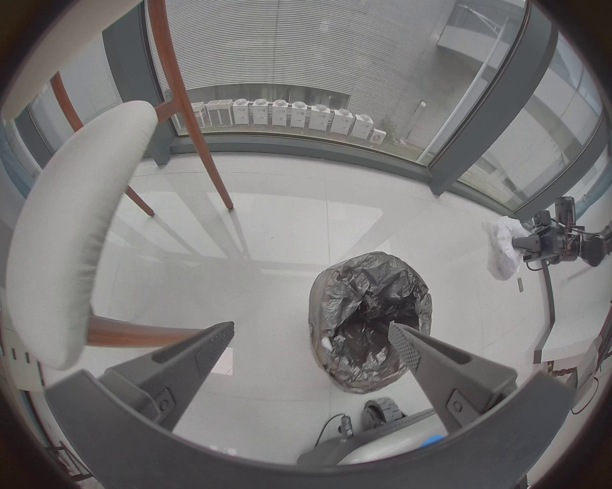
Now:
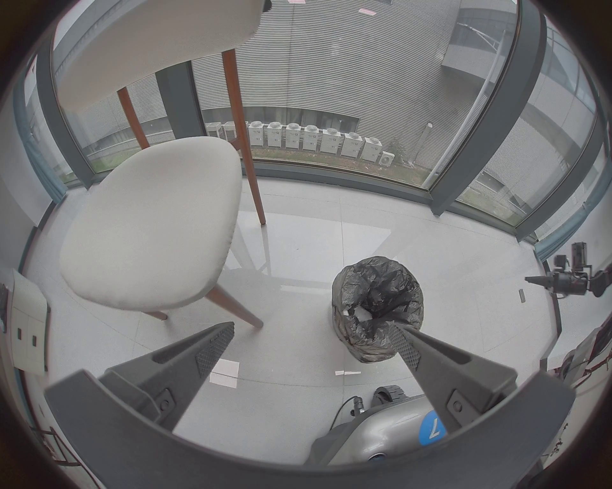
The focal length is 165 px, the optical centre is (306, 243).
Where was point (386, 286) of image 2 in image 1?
[386, 292]
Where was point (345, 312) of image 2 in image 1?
[326, 339]
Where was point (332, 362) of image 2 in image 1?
[316, 374]
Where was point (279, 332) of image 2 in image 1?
[252, 343]
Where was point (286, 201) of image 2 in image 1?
[259, 179]
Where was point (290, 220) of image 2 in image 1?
[263, 202]
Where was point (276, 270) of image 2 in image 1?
[245, 266]
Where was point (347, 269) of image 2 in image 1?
[328, 275]
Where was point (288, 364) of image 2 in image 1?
[265, 379]
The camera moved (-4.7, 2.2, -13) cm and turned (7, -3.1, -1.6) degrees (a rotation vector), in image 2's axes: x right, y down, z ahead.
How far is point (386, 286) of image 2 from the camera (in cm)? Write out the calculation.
Match in image 1: (386, 292)
Lens distortion: too large to triangulate
Estimated depth ≈ 41.1 cm
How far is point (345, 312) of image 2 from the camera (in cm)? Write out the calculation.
Match in image 1: (326, 339)
Lens distortion: too large to triangulate
Estimated depth ≈ 33.4 cm
